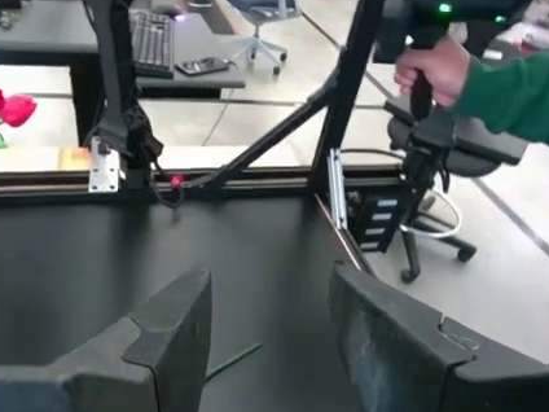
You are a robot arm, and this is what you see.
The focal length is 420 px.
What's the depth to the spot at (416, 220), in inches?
83.3

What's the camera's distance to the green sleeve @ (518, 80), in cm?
48.5

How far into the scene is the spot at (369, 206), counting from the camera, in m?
0.932

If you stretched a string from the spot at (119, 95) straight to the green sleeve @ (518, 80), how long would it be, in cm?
52.3

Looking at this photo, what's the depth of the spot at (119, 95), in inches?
24.5

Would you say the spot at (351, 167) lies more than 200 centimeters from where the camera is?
No

